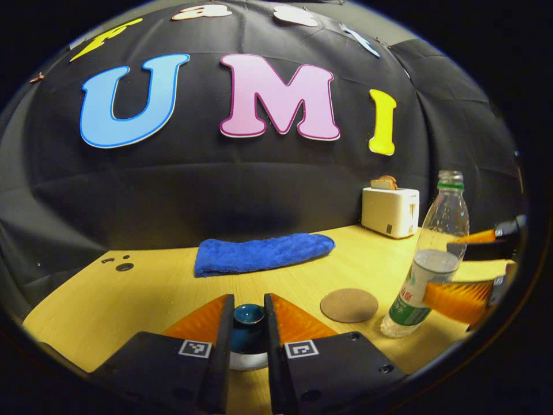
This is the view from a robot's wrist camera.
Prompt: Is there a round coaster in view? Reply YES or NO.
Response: YES

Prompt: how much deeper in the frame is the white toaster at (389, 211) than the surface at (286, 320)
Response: Looks like 39.0 cm.

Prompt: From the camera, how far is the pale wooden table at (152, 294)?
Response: About 24.7 cm from the camera.

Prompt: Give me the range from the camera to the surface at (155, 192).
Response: I'd estimate 37.3 cm.

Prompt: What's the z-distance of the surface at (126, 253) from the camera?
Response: Roughly 40.9 cm.

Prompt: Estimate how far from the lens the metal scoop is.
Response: I don't see a metal scoop.

